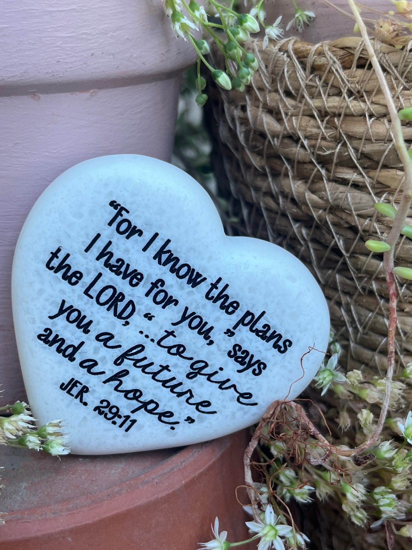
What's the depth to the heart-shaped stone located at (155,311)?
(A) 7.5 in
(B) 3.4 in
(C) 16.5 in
A
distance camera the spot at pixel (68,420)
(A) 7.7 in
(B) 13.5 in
A
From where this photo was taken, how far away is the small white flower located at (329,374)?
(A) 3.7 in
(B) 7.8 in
B
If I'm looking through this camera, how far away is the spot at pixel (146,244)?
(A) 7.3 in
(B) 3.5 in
A
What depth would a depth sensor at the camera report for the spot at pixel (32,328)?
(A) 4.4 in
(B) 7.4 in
B
